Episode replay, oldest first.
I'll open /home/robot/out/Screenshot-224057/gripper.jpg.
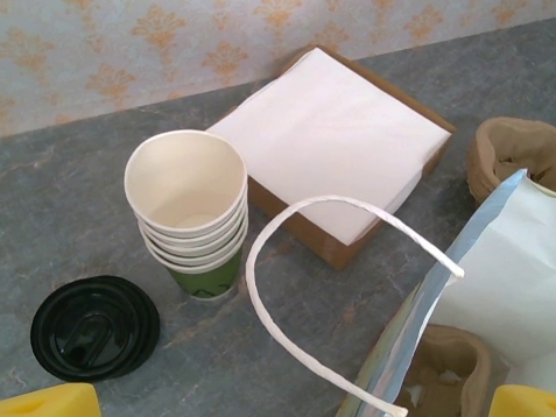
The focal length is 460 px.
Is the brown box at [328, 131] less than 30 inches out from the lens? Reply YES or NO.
YES

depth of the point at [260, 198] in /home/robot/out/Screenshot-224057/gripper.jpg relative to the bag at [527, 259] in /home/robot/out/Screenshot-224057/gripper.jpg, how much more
~9.3 inches

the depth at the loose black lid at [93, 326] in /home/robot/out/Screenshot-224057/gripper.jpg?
~15.6 inches

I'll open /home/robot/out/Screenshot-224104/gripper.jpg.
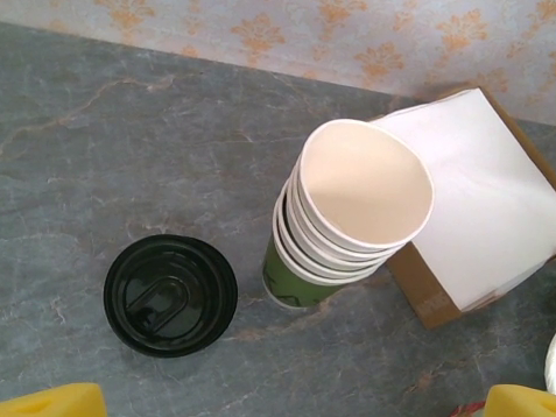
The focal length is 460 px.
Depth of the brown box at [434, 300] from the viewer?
~15.9 inches

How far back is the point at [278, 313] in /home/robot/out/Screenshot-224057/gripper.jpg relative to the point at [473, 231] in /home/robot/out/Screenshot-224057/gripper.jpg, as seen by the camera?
~9.7 inches

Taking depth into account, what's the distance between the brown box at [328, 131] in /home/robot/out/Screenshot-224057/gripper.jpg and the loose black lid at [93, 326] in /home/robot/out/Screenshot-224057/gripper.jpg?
~12.5 inches

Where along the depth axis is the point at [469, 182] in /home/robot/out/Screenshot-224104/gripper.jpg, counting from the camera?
~18.3 inches

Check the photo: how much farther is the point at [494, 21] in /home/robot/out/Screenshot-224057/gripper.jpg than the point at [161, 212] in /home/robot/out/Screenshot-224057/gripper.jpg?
~12.4 inches

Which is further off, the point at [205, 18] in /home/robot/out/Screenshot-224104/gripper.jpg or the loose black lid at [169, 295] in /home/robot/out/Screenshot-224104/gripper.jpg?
the point at [205, 18] in /home/robot/out/Screenshot-224104/gripper.jpg

